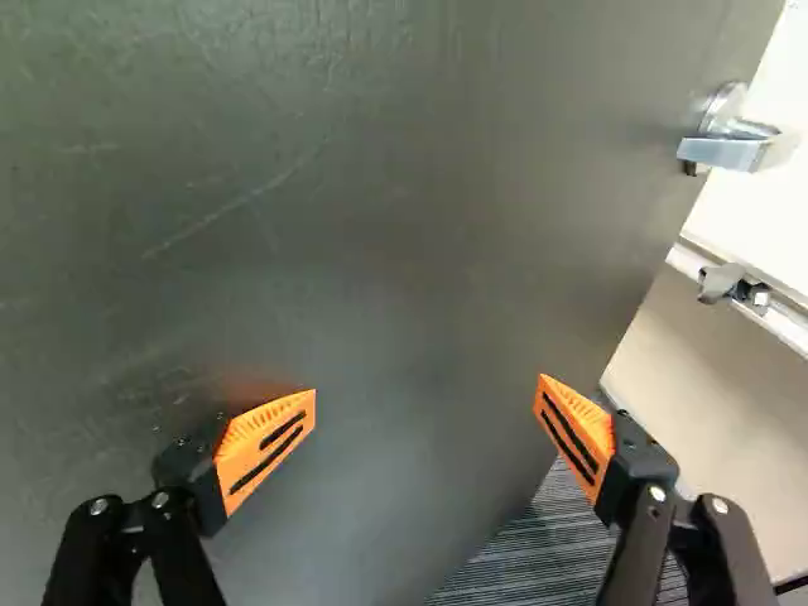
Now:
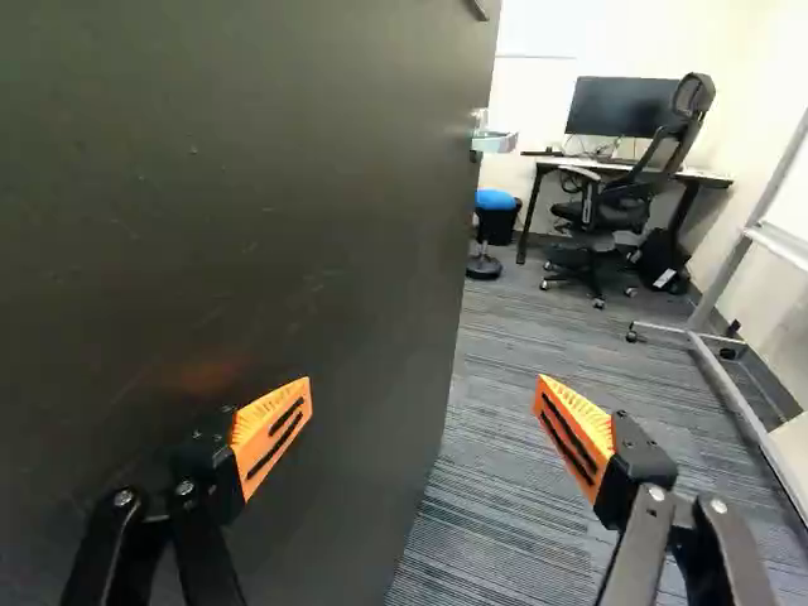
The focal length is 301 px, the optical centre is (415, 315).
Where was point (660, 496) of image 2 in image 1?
on the gripper
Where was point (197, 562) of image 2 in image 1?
on the gripper
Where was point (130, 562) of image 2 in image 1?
on the gripper
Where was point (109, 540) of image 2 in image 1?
on the gripper
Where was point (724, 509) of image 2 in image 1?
on the gripper
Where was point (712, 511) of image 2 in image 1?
on the gripper
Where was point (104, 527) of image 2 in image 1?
on the gripper
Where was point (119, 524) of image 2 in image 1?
on the gripper
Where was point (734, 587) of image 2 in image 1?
on the gripper
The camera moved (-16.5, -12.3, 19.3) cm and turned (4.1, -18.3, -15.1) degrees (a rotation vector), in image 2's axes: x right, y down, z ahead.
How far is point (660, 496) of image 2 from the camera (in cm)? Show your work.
Match in image 1: it moves with the camera, so can't triangulate
Depth: about 10.2 cm
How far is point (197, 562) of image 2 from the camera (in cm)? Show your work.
Match in image 1: it moves with the camera, so can't triangulate
Depth: about 8.1 cm
